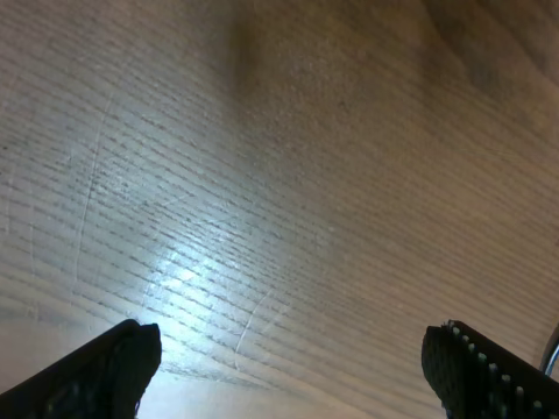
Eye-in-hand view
Query: Along the viewing direction, how far away is the spot at (218, 182)?
Result: 16.2 centimetres
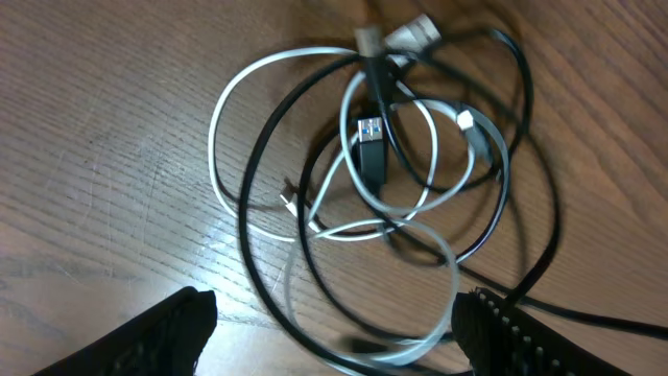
Query: Along the viewing direction, how far away is the spot at (321, 124)?
Result: 18.8 centimetres
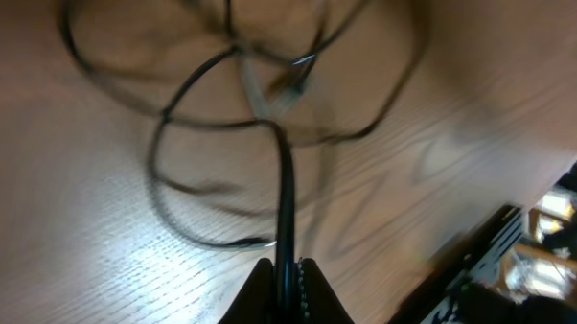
Query: Along the viewing direction, how far away is the spot at (27, 124)?
Result: 17.4 centimetres
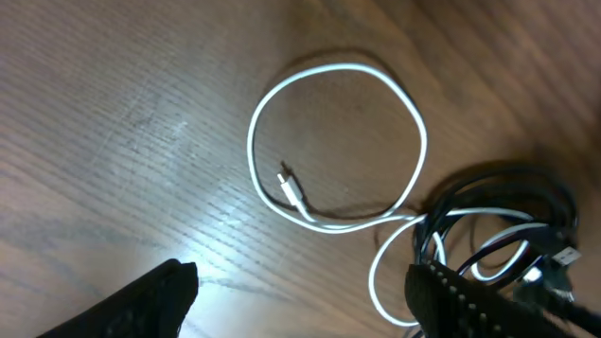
Query: Along the viewing direction, how far away is the spot at (525, 245)?
Result: 23.0 centimetres
